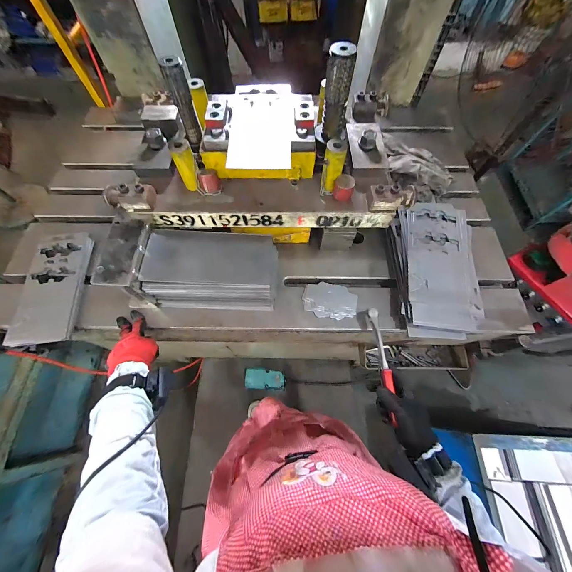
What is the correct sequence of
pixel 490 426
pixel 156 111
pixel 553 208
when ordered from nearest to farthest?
pixel 156 111, pixel 490 426, pixel 553 208

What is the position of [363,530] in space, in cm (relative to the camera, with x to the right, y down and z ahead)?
(6.2, 19.7, 20.1)

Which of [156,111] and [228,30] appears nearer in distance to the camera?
[156,111]

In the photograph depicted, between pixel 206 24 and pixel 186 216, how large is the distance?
1733mm

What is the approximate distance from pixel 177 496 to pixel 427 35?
1.935 metres

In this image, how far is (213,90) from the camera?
5.745 feet

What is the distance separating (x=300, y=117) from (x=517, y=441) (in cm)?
114.5

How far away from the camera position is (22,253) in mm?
616

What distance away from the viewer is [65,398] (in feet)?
3.478

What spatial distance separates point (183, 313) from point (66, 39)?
3.506 feet

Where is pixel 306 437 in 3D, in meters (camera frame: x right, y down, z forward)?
(0.037, 0.282, 0.462)

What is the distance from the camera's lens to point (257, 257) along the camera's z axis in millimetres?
545

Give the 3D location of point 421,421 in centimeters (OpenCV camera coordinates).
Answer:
(21.9, 21.9, 40.2)

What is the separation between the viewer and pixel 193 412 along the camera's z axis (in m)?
1.280

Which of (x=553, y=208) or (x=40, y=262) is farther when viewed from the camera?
(x=553, y=208)

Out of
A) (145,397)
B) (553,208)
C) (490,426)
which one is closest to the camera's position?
(145,397)

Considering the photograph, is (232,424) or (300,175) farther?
(232,424)

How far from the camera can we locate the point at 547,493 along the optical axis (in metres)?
0.927

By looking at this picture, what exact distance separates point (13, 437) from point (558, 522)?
77.45 inches

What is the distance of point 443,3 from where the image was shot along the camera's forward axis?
653 mm

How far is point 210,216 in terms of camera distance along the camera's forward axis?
539 millimetres

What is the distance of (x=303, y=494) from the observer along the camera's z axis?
23.4 cm

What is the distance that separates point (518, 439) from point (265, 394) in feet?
3.326
